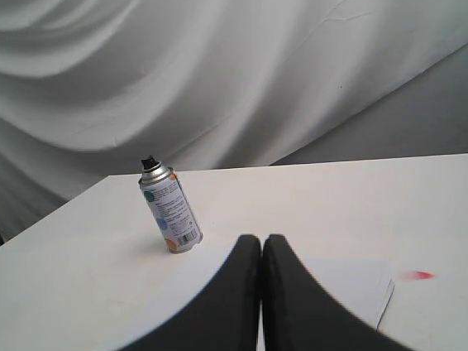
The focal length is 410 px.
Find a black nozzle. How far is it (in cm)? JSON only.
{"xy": [149, 163], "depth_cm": 63.4}
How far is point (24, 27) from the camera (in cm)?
131.8
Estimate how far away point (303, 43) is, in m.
0.946
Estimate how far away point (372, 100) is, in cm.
93.6
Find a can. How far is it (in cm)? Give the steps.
Pixel: (159, 184)
Opposite edges: (147, 158), (189, 248)
Size in pixels = sqrt((189 - 147)**2 + (248 - 158)**2) = 99 px
Physical size ~ 16.2 cm
Depth = focal length * physical size / size in pixels = 410 * 16.2 / 99 = 67.1 cm
